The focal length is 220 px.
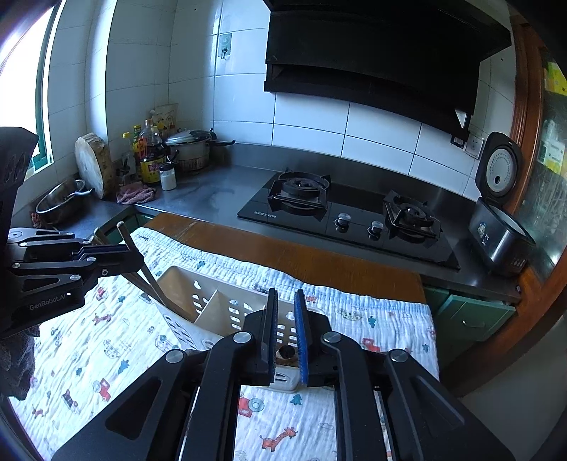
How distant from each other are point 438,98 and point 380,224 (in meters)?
0.602

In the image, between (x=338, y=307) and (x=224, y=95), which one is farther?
(x=224, y=95)

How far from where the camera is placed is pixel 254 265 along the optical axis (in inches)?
18.13

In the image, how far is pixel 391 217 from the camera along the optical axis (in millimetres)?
713

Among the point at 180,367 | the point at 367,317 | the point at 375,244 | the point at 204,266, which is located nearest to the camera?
the point at 180,367

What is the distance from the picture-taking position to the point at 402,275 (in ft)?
1.592

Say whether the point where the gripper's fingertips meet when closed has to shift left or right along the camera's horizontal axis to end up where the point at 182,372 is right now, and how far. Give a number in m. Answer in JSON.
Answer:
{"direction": "left", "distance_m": 0.034}

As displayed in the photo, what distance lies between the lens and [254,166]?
1.024m

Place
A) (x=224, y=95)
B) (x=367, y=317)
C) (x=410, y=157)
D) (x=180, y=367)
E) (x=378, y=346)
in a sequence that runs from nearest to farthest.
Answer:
1. (x=180, y=367)
2. (x=378, y=346)
3. (x=367, y=317)
4. (x=410, y=157)
5. (x=224, y=95)

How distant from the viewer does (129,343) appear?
0.279 m

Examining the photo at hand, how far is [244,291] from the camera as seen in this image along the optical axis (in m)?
0.239

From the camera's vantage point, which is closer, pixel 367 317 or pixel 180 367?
pixel 180 367

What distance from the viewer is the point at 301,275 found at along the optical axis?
46.3cm

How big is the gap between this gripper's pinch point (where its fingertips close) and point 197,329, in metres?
0.119

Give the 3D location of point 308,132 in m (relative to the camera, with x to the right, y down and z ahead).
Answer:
(0.115, -0.488, 0.892)

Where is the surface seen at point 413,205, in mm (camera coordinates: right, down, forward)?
(515, -142, 742)

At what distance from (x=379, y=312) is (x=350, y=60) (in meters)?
0.845

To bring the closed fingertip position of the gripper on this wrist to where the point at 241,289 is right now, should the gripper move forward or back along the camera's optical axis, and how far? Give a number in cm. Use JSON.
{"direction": "forward", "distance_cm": 10.9}

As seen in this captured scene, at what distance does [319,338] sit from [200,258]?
17.31 inches

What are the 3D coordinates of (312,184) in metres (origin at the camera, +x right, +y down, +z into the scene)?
(0.111, -0.208, 0.781)

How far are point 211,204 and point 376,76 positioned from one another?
0.783 meters

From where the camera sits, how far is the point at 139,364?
0.254 meters

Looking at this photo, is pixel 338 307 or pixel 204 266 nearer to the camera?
pixel 338 307

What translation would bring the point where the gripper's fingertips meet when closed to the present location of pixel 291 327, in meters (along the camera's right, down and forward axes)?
(0.010, 0.066, 0.118)

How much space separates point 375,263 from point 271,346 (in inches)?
19.92

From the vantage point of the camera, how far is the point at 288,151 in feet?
3.103

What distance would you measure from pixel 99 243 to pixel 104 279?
1.161 feet
